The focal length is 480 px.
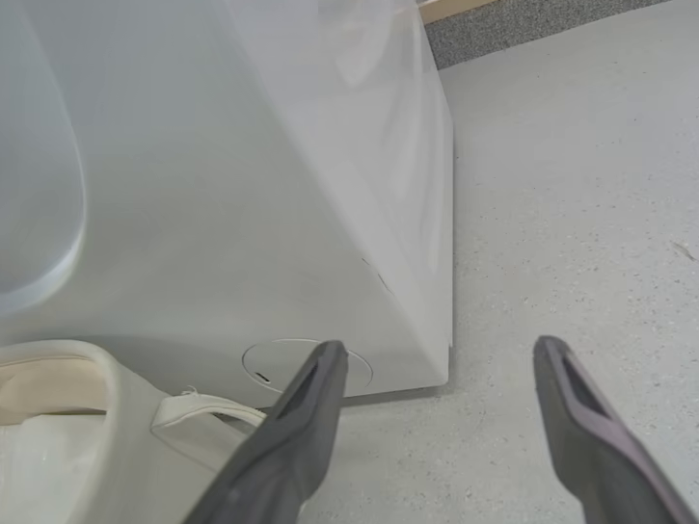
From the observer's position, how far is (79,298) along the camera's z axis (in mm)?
375

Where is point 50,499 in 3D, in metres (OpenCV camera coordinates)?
(-0.261, 0.210, 0.451)

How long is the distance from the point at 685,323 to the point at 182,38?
0.43 m

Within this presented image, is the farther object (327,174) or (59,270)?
(59,270)

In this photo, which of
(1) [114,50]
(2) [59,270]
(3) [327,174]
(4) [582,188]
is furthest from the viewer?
(4) [582,188]

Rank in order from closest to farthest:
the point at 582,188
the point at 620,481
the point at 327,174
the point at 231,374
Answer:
the point at 620,481, the point at 327,174, the point at 231,374, the point at 582,188

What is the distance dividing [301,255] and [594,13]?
2.532 ft

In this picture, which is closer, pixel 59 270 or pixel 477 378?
pixel 59 270

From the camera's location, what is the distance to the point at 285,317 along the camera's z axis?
1.178ft

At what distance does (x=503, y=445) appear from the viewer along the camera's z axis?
39.1 centimetres

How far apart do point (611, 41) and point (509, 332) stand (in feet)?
1.88

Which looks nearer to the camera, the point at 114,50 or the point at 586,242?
the point at 114,50

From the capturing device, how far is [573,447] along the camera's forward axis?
7.7 cm

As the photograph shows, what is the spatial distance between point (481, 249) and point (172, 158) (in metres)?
0.38

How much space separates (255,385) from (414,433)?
6.05 inches

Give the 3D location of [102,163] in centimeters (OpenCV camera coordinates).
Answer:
(-12.4, -5.0, 26.9)

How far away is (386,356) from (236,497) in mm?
326

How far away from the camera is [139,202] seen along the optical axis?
28.8 cm

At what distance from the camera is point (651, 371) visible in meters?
0.37

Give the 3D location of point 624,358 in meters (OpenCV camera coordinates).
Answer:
(0.246, 0.088, 0.389)

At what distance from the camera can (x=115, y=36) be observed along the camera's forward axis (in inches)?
8.41

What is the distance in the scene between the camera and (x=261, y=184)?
0.26 metres

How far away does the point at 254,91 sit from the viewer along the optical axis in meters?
0.23
